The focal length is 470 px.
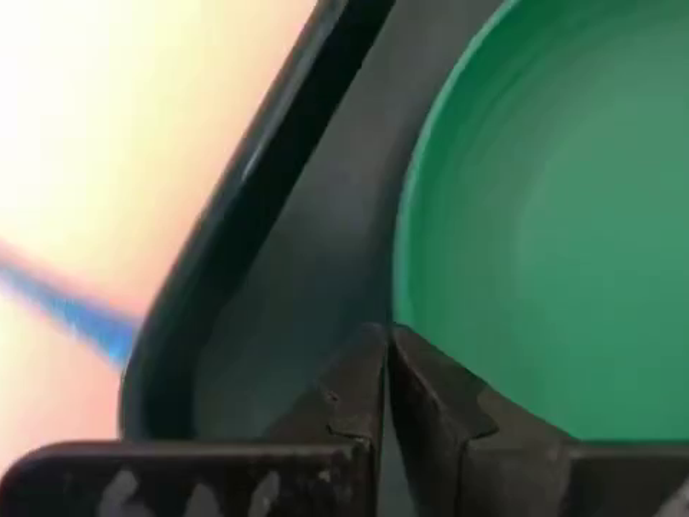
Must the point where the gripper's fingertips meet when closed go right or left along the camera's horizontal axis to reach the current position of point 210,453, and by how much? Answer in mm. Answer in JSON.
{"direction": "left", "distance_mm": 20}

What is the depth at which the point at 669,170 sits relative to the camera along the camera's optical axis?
17.0cm

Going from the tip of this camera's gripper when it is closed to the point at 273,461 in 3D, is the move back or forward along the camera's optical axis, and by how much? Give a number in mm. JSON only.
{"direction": "back", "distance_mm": 75}

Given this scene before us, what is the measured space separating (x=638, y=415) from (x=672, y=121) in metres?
0.109

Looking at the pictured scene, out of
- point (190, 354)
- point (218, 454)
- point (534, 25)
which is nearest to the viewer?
point (218, 454)

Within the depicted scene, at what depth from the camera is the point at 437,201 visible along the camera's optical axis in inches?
6.20

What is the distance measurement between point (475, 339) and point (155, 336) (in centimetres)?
11.4

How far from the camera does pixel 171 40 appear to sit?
0.621 ft

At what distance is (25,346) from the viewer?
18.7cm

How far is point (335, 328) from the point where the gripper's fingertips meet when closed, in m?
0.078

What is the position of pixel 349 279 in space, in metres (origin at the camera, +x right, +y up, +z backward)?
(0.002, -0.008, -0.186)

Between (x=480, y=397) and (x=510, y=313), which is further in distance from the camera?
(x=510, y=313)

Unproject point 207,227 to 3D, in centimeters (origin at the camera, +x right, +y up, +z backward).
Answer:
(-4.9, 1.1, -16.6)

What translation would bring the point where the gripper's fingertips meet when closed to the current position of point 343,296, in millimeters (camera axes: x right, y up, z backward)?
(-10, 5, -77)

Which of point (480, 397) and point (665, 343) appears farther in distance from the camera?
point (665, 343)

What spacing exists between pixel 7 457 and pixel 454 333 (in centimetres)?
18.5

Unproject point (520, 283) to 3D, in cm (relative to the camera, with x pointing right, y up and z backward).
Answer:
(6.3, -0.9, -16.7)

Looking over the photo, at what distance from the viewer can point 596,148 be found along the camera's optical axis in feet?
0.553

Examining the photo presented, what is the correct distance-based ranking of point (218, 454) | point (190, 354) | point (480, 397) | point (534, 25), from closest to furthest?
point (218, 454), point (480, 397), point (534, 25), point (190, 354)

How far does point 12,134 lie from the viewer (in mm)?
187

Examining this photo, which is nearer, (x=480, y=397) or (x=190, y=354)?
(x=480, y=397)

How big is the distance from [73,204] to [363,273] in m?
0.121

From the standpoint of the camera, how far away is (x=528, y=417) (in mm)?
63

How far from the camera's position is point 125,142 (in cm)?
18.8

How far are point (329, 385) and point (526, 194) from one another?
12.3cm

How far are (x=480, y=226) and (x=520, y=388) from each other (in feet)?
0.193

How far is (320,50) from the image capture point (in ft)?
0.553
